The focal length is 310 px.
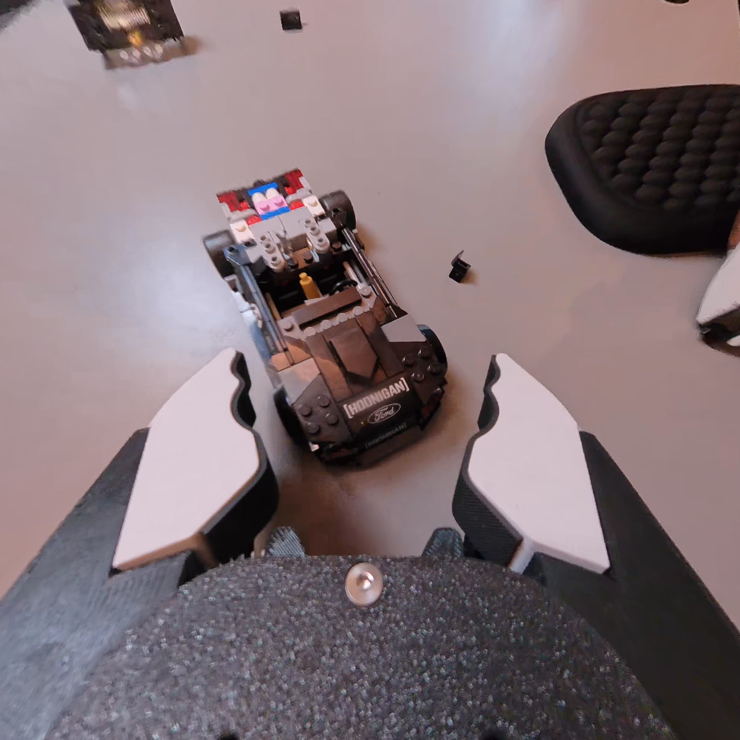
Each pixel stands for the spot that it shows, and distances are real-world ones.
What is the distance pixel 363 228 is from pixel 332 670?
19.9 cm

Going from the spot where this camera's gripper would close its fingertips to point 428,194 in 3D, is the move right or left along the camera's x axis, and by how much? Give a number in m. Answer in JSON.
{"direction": "right", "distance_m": 0.040}

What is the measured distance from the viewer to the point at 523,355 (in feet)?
0.560

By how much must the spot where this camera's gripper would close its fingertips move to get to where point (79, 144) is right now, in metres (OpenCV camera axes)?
(-0.189, -0.138, 0.059)

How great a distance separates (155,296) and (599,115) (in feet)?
0.989

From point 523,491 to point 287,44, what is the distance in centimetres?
35.1

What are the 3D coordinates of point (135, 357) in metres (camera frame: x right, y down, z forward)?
(-0.120, -0.007, 0.160)

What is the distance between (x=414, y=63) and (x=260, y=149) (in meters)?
0.149

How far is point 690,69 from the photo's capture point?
261 mm

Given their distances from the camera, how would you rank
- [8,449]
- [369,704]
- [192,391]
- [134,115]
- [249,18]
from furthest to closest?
1. [249,18]
2. [134,115]
3. [8,449]
4. [192,391]
5. [369,704]

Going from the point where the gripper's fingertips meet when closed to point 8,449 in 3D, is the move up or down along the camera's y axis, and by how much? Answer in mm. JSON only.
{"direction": "down", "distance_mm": 46}

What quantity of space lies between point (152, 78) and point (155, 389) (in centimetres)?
23.9

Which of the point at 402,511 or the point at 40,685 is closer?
the point at 40,685

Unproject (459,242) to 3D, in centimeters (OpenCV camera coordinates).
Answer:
(5.6, -7.9, 19.3)

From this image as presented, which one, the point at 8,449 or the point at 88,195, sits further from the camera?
the point at 88,195

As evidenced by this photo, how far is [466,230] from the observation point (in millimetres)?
196

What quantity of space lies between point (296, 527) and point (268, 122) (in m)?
0.260

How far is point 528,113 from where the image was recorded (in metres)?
0.234

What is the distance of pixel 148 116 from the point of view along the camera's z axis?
21.4cm

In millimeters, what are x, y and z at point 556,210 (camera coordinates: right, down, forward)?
(123, -105, 205)

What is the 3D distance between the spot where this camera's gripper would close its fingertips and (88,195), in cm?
20.2

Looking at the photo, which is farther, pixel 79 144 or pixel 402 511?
pixel 79 144

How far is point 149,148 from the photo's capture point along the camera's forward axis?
0.672 feet

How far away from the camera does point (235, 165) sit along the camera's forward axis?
204mm

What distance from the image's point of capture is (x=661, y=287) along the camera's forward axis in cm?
18.9

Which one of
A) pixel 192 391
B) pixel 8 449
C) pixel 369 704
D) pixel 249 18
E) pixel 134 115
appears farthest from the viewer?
pixel 249 18

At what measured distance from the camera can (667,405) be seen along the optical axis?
165 millimetres
